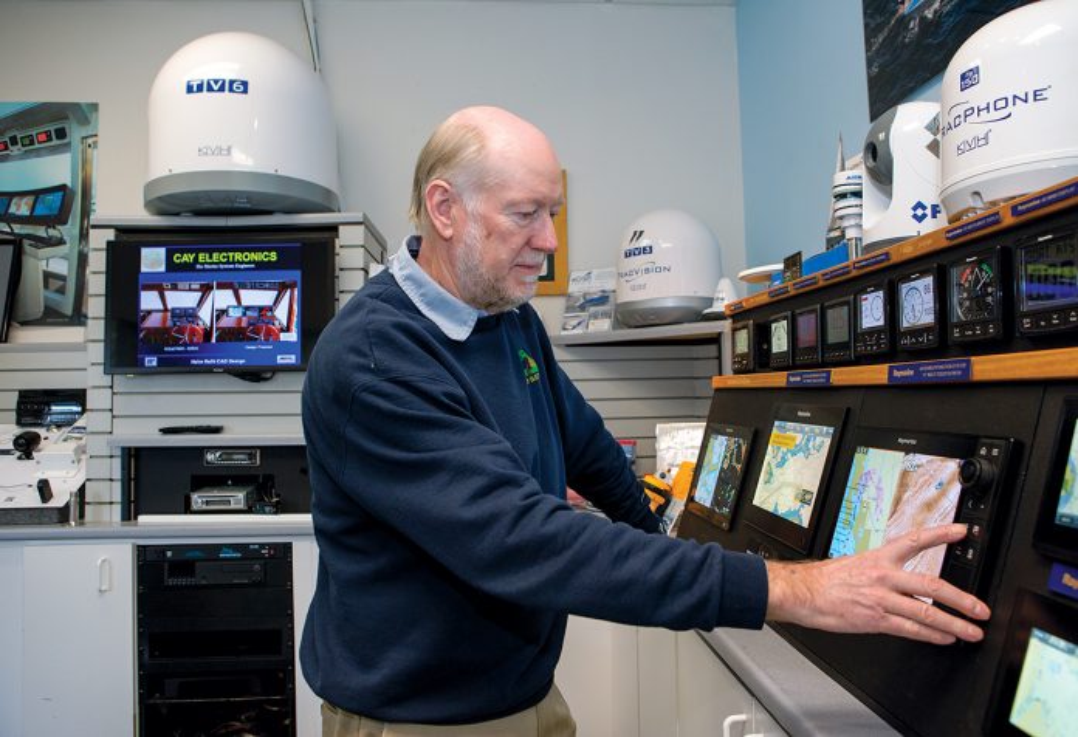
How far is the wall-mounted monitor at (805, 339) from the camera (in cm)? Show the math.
Edge pixels: (807, 308), (807, 366)
Physical size ≈ 10.3 cm
Size in the image = 366 - 308 = 58 px
Focal length ≈ 760 px
Distance from the camera = focal length * physical size / size in the image = 760 * 10.3 / 58 = 135.0 cm
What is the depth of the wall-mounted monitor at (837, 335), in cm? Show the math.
Edge pixels: (837, 299), (838, 364)
Physical size ≈ 10.5 cm
Size in the image = sqrt((838 - 837)^2 + (364 - 299)^2) = 65 px
Distance from the camera = focal length * physical size / size in the image = 760 * 10.5 / 65 = 122.8 cm
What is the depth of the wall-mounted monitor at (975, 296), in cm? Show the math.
Edge pixels: (975, 254), (978, 342)
Physical size ≈ 10.6 cm
Size in the image = sqrt((978 - 975)^2 + (342 - 254)^2) = 88 px
Distance from the camera = focal length * physical size / size in the image = 760 * 10.6 / 88 = 91.5 cm
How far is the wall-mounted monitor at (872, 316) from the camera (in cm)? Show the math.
Edge pixels: (872, 285), (872, 356)
Physical size ≈ 10.7 cm
Size in the image = 356 - 285 = 71 px
Distance from the camera = focal length * physical size / size in the image = 760 * 10.7 / 71 = 114.5 cm
